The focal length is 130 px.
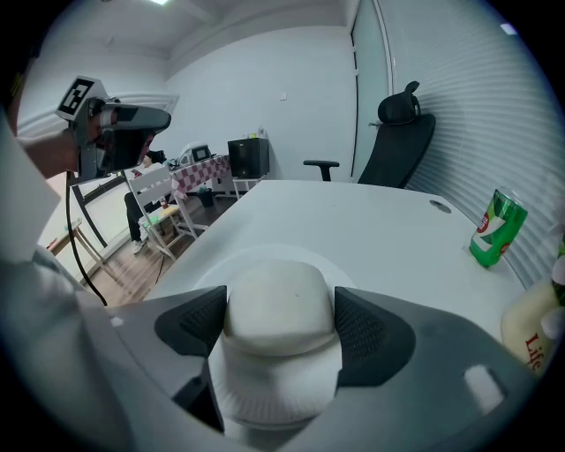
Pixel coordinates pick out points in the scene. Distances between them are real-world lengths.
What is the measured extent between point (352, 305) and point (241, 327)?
0.204 feet

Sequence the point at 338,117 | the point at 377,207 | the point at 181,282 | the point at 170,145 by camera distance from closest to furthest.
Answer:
the point at 181,282, the point at 377,207, the point at 338,117, the point at 170,145

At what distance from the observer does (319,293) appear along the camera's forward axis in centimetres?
7.7

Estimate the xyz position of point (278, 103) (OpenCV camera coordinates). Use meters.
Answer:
(-0.058, -1.546, 1.374)

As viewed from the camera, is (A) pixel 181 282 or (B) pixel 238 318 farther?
(A) pixel 181 282

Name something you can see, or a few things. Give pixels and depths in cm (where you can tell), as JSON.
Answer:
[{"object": "round white plate", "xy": [237, 268], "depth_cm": 13.4}, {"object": "green drink can", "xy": [496, 230]}]

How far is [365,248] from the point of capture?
0.499 ft

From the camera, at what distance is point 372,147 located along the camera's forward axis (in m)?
0.934

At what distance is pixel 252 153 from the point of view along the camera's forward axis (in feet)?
4.887

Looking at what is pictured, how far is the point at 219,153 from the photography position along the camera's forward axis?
192.4 centimetres

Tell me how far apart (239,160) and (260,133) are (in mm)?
465

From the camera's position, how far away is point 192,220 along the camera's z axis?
1.752m

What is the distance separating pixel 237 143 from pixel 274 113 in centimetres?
65.4

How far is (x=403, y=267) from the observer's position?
0.120m

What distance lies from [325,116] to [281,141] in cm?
66.4

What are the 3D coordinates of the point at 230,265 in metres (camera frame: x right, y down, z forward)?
(-0.057, 0.045, 0.136)

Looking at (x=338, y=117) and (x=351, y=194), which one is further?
(x=338, y=117)

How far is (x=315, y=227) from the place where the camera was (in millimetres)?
195
